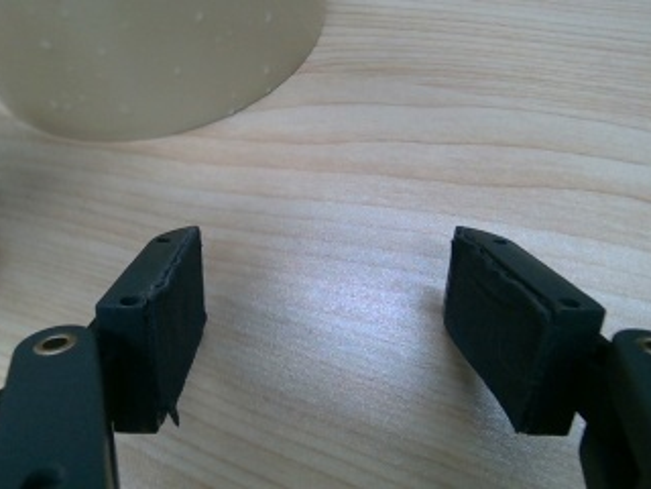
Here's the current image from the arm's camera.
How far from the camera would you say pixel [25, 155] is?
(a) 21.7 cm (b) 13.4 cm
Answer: b
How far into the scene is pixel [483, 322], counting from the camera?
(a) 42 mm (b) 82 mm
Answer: b
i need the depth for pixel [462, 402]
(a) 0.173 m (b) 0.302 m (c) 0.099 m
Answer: c
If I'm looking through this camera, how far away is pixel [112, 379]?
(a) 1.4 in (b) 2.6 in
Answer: b
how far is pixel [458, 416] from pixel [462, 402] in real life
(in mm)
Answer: 3 mm.
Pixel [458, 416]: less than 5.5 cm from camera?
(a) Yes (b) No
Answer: b
